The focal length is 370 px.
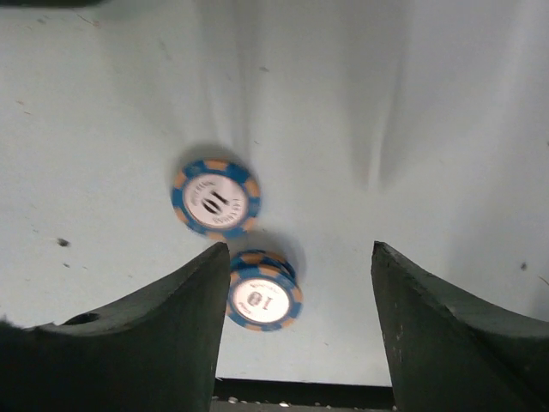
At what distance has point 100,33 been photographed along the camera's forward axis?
14.6 cm

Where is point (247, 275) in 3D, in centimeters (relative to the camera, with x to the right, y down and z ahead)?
(-1.2, 3.2, 17.3)

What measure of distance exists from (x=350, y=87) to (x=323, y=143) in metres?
0.025

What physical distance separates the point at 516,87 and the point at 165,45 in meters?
0.136

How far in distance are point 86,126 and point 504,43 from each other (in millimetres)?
170

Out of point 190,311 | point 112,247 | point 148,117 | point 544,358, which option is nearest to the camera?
point 544,358

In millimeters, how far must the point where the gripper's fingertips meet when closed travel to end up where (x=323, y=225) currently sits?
27

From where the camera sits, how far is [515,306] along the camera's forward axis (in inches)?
6.99

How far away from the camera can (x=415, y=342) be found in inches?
3.49

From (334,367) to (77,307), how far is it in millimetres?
149

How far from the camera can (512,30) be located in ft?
0.413

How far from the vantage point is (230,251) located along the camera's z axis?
18.3cm

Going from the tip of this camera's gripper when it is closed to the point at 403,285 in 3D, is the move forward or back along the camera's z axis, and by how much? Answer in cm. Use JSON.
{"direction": "back", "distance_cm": 5.1}

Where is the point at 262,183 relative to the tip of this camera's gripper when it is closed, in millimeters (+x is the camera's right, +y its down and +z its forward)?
(-15, -28, 16)

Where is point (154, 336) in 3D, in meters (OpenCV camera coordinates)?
(-0.023, 0.026, 0.074)

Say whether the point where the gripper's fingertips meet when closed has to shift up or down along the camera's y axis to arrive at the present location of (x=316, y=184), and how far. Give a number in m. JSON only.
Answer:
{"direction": "up", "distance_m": 0.027}

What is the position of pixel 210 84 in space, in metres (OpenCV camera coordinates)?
(-0.025, -0.048, 0.149)

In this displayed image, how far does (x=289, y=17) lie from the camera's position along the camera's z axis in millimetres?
134

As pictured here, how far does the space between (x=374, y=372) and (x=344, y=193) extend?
116mm

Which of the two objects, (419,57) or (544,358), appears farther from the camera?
(419,57)

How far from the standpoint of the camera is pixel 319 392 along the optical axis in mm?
223

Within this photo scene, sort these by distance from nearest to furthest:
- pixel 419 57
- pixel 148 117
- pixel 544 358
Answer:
pixel 544 358
pixel 419 57
pixel 148 117

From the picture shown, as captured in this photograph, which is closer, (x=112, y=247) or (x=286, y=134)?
(x=286, y=134)

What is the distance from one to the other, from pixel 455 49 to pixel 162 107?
11.7 centimetres

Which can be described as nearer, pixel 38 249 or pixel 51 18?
pixel 51 18

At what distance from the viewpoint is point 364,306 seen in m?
0.189

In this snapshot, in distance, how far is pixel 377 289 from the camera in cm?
13.3
